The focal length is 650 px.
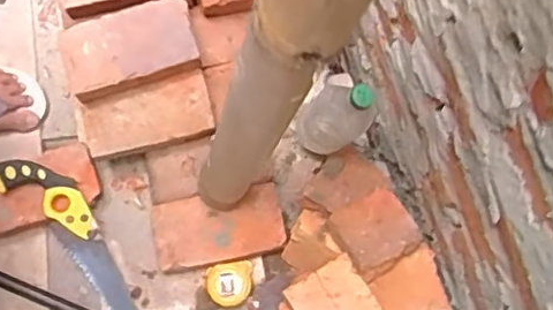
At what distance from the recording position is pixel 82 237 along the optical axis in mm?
932

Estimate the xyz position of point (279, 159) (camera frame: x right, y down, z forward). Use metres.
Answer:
(0.005, 0.007, 1.041)

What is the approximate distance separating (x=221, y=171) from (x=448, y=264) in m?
0.346

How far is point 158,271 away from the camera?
975 millimetres

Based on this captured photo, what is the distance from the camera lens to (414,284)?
88.1 cm

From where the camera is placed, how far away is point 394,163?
3.423 ft

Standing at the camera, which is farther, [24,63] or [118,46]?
[24,63]

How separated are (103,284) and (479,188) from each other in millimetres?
549

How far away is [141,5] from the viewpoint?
0.900m

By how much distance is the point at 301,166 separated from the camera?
40.56 inches

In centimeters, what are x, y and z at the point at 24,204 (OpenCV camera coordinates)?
(-36.5, 7.2, 93.4)

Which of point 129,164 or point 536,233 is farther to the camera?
point 129,164

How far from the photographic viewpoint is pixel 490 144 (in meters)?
0.684

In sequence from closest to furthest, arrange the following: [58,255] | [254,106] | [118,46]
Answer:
[254,106] → [118,46] → [58,255]

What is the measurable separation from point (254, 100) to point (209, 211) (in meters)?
0.406

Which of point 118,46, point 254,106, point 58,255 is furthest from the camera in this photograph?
point 58,255

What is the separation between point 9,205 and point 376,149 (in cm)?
59.3

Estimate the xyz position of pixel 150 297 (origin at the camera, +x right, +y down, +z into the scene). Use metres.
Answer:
(-0.188, 0.213, 0.962)

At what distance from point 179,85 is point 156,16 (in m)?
0.103

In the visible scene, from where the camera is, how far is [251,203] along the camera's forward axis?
0.945 meters

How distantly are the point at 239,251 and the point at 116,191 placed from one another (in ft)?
0.735

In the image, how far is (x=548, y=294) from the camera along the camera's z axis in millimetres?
637

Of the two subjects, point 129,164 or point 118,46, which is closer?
point 118,46
